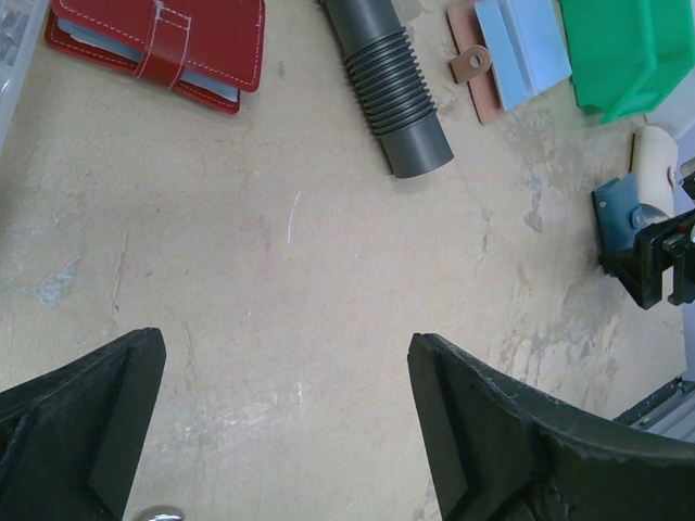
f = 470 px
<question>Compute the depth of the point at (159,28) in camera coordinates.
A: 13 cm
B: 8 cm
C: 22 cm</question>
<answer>C: 22 cm</answer>
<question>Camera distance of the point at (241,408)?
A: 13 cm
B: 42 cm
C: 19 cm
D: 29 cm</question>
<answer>D: 29 cm</answer>
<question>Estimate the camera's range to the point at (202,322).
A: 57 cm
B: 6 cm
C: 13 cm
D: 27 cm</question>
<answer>D: 27 cm</answer>
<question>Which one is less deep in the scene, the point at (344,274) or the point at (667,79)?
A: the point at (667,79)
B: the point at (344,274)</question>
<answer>B: the point at (344,274)</answer>
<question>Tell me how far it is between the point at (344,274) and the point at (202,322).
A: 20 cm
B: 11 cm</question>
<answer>B: 11 cm</answer>
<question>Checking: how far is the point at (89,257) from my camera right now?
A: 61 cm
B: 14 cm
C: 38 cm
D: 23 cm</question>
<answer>D: 23 cm</answer>
